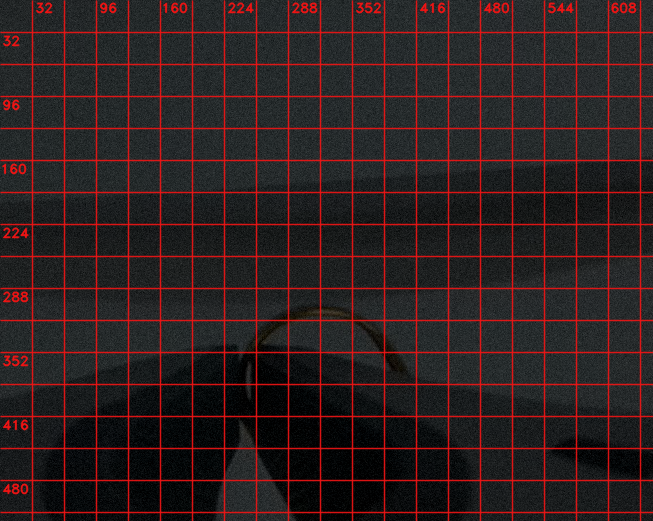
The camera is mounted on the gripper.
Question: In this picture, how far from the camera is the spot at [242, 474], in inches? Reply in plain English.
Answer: The camera is separated from the spot at [242, 474] by 21.1 inches.

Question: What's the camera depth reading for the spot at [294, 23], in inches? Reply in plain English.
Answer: The depth of the spot at [294, 23] is 23.9 inches.

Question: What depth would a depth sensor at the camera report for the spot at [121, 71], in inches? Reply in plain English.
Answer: Looking through the camera, the spot at [121, 71] is about 21.6 inches away.

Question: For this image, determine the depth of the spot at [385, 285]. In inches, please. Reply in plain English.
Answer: Seen from the camera, the spot at [385, 285] lies at a depth of 25.0 inches.

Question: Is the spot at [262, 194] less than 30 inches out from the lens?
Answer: Yes.

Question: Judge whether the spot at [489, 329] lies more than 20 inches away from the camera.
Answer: Yes.

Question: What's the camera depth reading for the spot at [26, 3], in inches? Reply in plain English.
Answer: The spot at [26, 3] appears at a camera distance of 24.2 inches.

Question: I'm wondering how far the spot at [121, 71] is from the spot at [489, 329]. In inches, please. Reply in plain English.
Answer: Measured point to point, the spot at [489, 329] and the spot at [121, 71] are 34.5 inches apart.

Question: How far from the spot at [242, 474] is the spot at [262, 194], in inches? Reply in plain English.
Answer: The real-world distance between the spot at [262, 194] and the spot at [242, 474] is approximately 18.1 inches.

